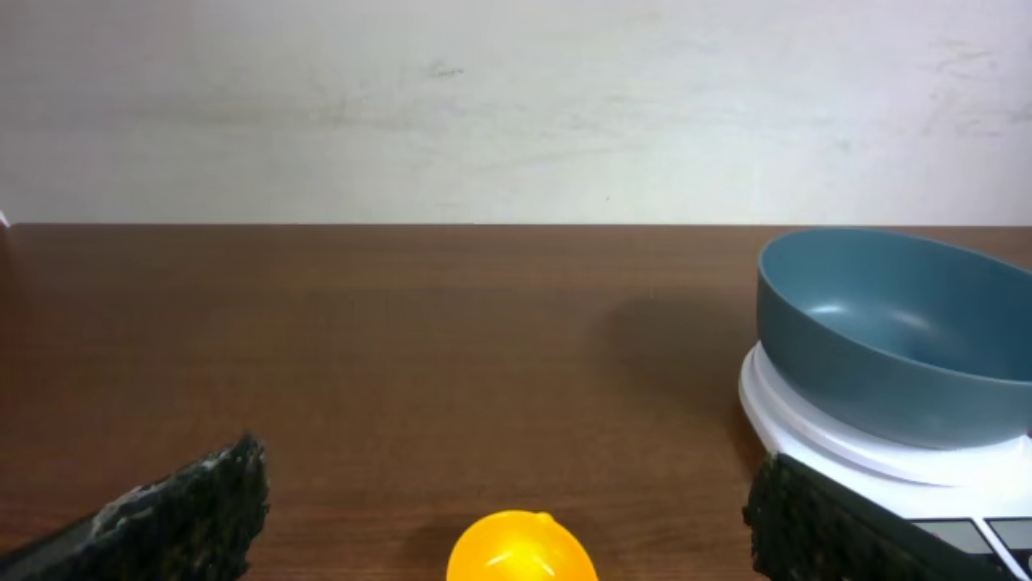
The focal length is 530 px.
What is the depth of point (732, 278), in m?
0.518
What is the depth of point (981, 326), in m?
0.328
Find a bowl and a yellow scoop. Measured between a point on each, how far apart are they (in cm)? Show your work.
Bowl: pixel (894, 312), depth ~ 36.4 cm
Yellow scoop: pixel (518, 547), depth ~ 24.1 cm
Offset in the image plane ~ 28.4 cm
Depth offset = 36.4 - 24.1 = 12.3 cm
Distance = sqrt(offset in the image plane**2 + depth offset**2) = sqrt(28.4**2 + 12.3**2) = 30.9 cm
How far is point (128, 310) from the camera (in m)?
0.448
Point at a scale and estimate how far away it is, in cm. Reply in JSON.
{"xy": [958, 491], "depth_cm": 27.2}
